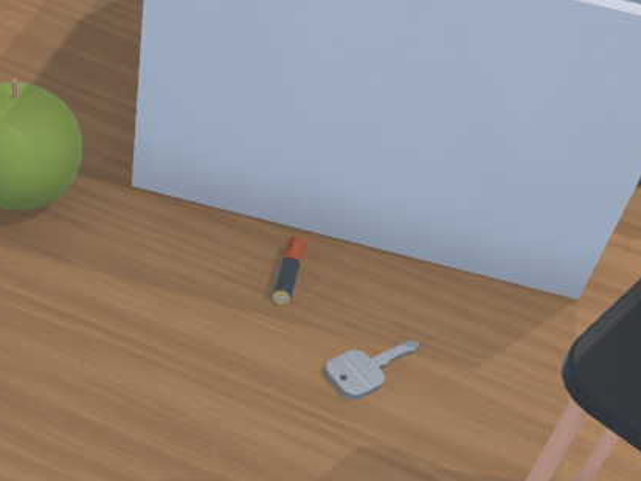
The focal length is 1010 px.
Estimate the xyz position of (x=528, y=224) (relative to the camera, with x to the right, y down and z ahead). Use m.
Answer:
(0.110, -0.008, 0.548)

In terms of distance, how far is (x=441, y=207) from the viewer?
0.55 metres

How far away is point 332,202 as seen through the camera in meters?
0.56

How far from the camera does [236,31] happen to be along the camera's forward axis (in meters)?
0.50

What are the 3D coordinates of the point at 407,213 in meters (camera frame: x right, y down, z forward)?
(0.047, -0.015, 0.557)

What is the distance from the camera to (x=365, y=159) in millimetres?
539

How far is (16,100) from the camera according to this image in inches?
20.23

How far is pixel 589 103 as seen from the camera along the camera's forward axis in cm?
49.6

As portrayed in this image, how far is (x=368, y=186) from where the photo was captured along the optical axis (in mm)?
550

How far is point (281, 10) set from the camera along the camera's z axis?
0.49 meters

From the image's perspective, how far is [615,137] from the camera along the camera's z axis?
0.51m

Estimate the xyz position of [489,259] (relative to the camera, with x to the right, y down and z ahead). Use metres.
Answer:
(0.093, 0.011, 0.568)
